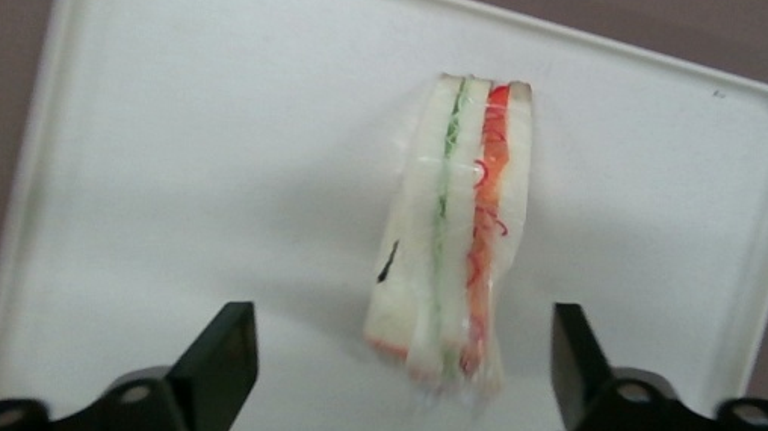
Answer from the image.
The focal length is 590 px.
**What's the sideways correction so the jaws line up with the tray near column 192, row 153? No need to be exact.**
Left by 5 inches

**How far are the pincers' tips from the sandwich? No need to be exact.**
Around 4 inches

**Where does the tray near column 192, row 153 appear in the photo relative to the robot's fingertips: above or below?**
Above

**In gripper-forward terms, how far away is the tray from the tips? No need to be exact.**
Around 5 inches

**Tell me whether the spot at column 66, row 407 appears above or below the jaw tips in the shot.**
Below

